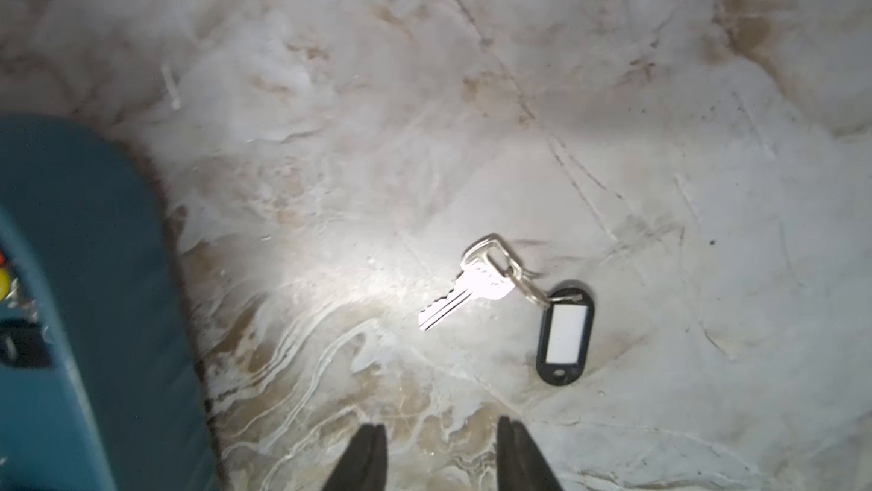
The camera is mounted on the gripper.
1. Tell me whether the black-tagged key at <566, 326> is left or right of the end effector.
Right.
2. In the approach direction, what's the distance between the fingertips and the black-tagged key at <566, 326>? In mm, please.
77 millimetres.
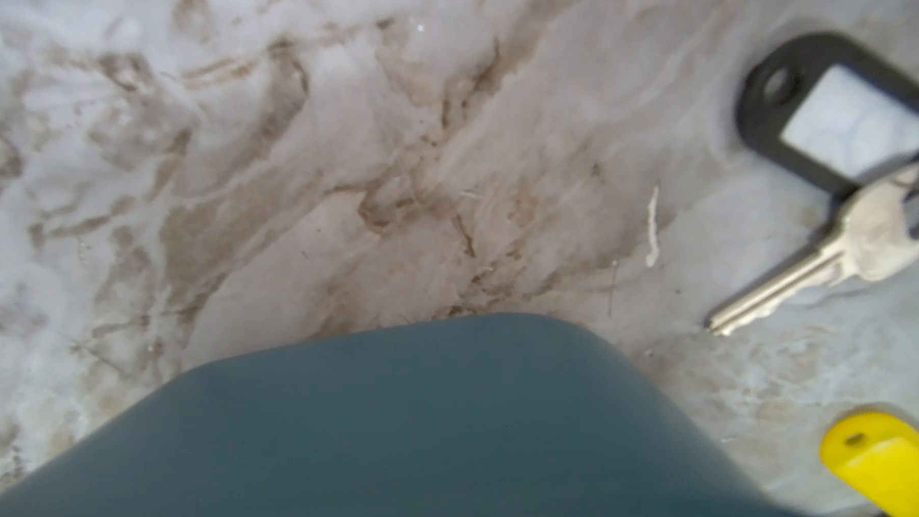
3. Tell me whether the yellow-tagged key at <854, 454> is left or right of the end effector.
Right.
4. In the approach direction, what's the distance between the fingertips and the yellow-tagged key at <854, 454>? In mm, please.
6 millimetres.
